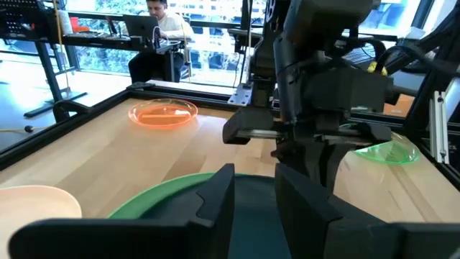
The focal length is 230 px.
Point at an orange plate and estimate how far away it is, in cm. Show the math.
Location: (159, 114)
Opposite edges: (129, 113), (196, 113)
Size in pixels = 196 - 129 = 67 px
Physical size ≈ 16.0 cm
Distance from the camera = focal length * physical size / size in pixels = 230 * 16.0 / 67 = 54.9 cm
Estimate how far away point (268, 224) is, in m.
0.276
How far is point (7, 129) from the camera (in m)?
2.048
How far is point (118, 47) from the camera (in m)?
1.865
